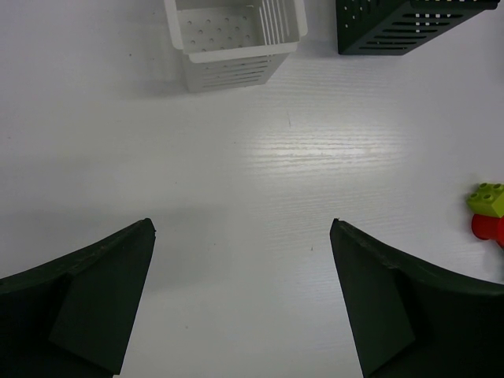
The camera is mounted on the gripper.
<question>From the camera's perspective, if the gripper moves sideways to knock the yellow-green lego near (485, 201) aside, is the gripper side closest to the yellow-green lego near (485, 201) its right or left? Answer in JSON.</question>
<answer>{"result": "right"}</answer>
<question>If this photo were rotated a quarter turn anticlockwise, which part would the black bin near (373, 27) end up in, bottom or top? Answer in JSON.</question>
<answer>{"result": "top"}</answer>
